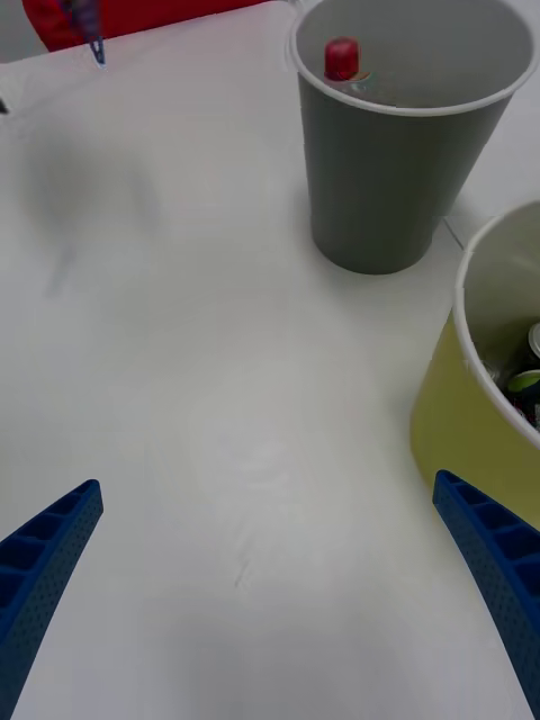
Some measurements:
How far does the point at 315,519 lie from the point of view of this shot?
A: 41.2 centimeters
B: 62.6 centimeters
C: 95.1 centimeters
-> A
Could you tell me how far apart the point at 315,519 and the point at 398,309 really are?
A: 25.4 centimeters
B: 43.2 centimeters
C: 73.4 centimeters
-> A
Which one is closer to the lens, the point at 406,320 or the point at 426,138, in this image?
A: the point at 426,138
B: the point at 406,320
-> A
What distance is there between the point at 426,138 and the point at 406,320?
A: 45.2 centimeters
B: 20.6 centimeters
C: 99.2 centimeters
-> B
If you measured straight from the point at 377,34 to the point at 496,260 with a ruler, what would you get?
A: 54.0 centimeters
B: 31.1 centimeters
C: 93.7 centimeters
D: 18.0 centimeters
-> B
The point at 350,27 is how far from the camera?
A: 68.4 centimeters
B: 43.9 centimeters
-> B
